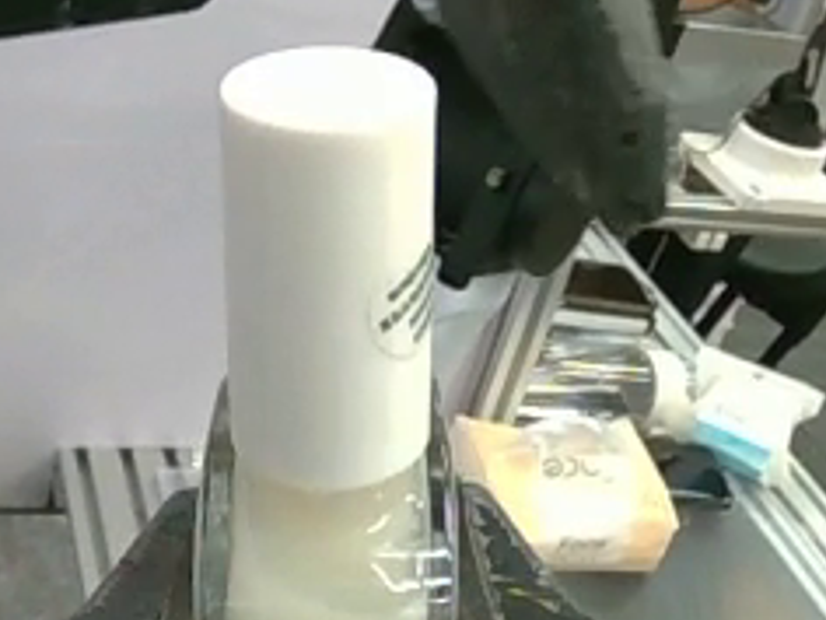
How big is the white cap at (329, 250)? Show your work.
Physical span ≈ 3.2 cm
Edge pixels: (329, 50), (329, 488)
Span in the image = 488 − 50 = 438 px
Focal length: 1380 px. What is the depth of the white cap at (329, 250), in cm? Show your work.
Distance from the camera = focal length × physical span / span in the image = 1380 × 3.2 / 438 = 10.1 cm
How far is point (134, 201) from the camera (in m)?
0.82
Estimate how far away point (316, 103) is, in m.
0.10
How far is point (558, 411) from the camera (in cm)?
104.7
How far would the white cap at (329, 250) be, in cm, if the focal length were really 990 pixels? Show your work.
Distance from the camera = focal length × physical span / span in the image = 990 × 3.2 / 438 = 7.2 cm
